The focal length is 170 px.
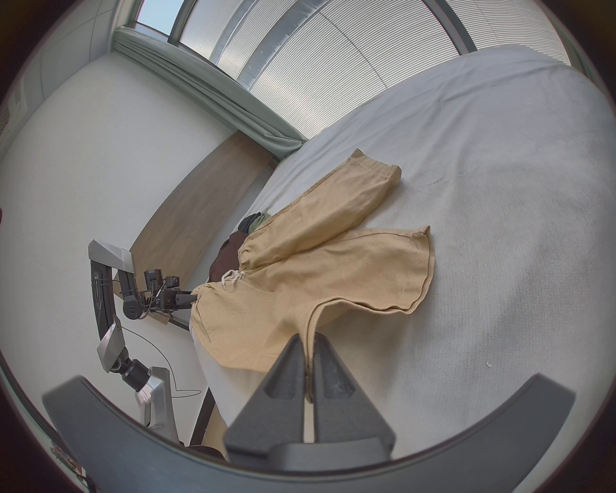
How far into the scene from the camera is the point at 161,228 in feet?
2.54

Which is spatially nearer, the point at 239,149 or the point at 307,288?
the point at 307,288

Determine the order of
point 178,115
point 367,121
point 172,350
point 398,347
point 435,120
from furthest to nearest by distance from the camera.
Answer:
point 178,115 > point 172,350 > point 367,121 > point 435,120 > point 398,347

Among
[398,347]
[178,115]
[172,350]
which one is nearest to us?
[398,347]

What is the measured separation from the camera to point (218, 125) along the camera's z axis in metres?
1.09

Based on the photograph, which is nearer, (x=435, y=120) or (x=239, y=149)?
(x=435, y=120)

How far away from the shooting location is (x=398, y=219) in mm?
201

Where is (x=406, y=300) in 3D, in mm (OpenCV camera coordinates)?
(91, 49, 133)

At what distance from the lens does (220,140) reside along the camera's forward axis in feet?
3.60

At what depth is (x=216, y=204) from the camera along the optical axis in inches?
39.80

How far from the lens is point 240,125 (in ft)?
3.47

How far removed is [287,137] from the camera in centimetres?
115.8

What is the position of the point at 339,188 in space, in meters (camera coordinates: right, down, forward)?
(0.071, -0.124, 0.341)

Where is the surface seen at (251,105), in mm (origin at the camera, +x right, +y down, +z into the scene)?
(-406, -1037, 954)

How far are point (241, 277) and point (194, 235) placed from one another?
0.73m

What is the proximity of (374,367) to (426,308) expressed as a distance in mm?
73

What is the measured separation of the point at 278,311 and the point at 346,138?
62.1cm

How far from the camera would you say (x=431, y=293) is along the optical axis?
12.9 centimetres

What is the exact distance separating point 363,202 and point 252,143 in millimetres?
1389

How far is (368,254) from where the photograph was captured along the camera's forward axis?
18.8 cm

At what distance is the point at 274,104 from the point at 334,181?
3.734 ft

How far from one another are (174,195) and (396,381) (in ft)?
4.08
